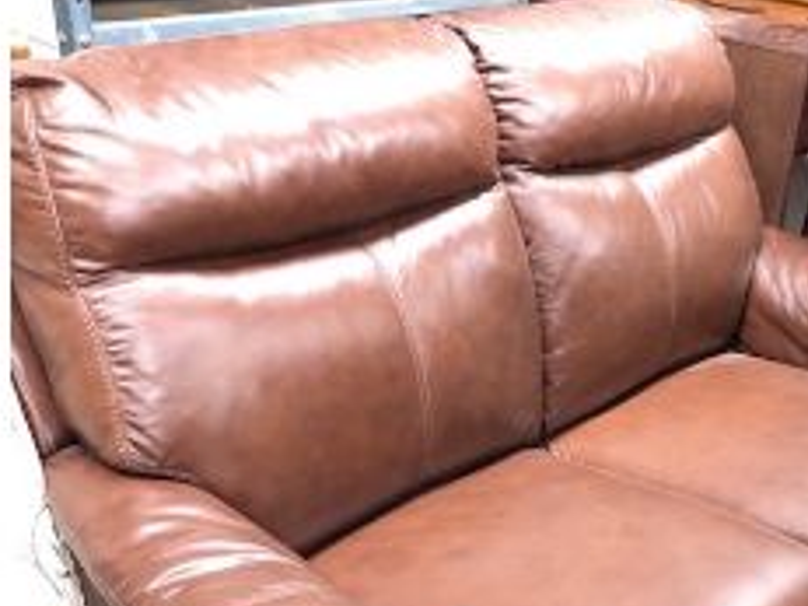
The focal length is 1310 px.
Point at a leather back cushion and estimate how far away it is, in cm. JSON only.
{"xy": [278, 267], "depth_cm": 154.2}
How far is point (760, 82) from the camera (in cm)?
239.3
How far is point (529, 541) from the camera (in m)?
1.58
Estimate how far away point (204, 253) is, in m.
1.48
